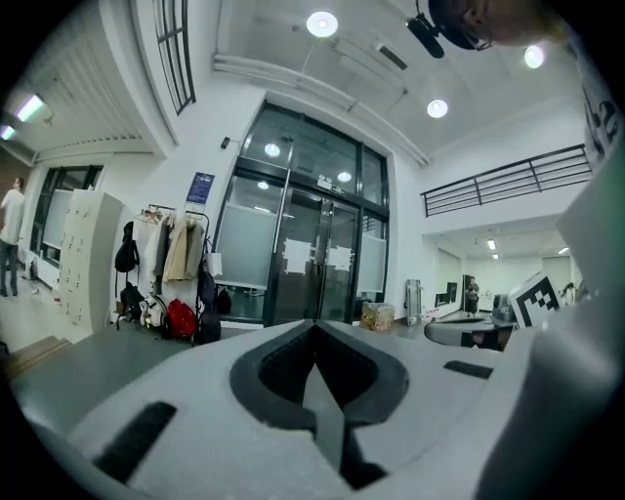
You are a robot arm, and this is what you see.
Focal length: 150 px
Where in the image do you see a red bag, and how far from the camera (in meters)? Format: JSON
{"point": [182, 318], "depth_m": 1.20}
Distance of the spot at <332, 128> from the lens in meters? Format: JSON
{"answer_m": 3.22}
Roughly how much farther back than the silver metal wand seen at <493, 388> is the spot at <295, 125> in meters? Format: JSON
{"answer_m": null}
